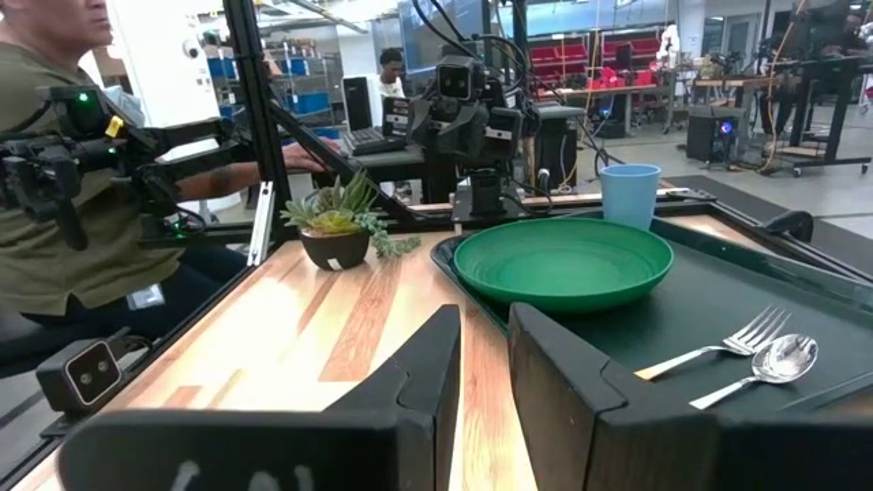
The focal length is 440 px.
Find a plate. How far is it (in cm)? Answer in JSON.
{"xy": [566, 259], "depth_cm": 59.5}
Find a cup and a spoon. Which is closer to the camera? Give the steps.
Cup: at (628, 194), depth ≈ 59.9 cm
Spoon: at (778, 360), depth ≈ 36.8 cm
Depths: 36.8 < 59.9
Closer to the camera: spoon
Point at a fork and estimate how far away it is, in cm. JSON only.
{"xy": [729, 344], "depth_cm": 40.3}
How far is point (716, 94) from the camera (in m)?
3.932
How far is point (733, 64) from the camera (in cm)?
386.7
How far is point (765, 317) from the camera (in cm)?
44.0
